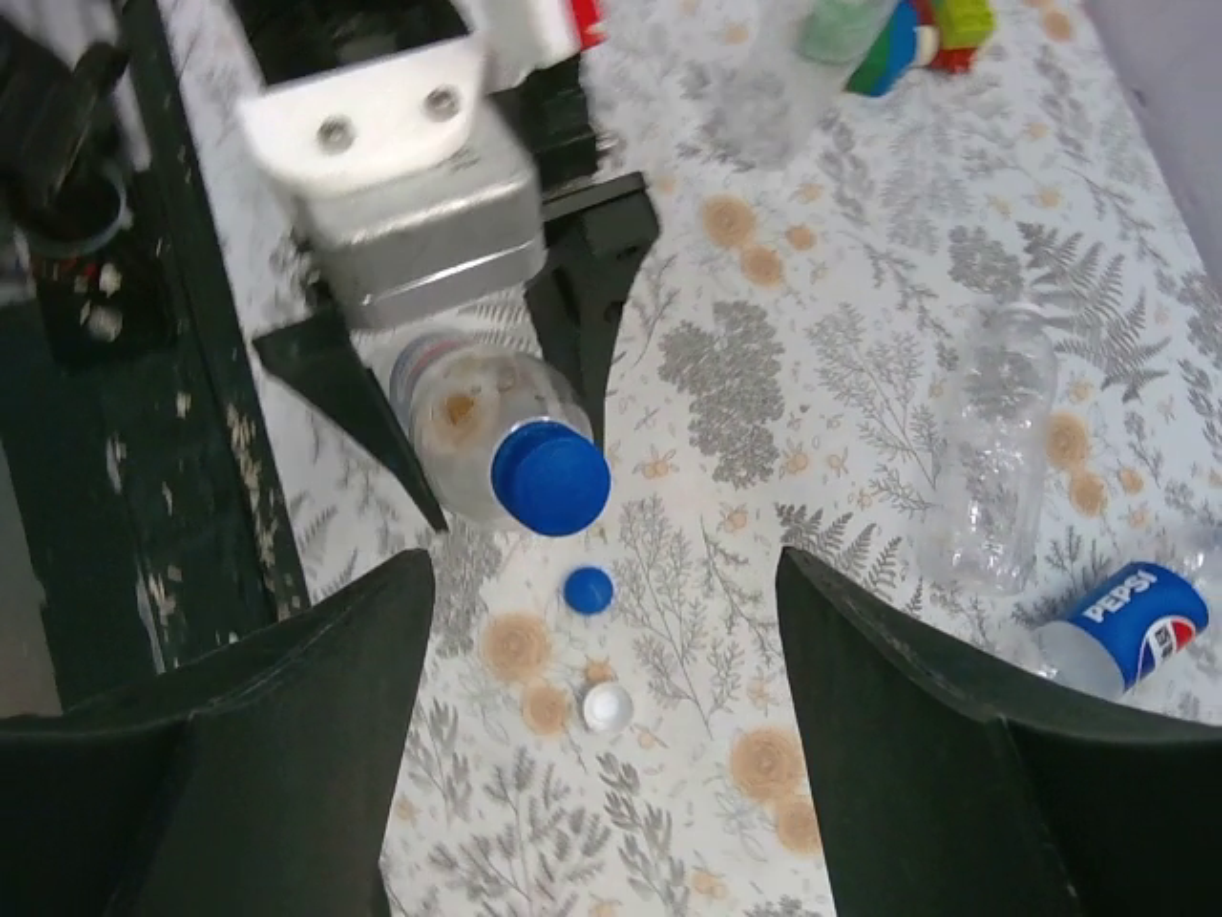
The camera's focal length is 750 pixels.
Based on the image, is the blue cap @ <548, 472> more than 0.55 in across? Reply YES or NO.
YES.

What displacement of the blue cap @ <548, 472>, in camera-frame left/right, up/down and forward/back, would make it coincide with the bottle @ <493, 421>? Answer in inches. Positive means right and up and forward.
-0.8, +0.6, +1.1

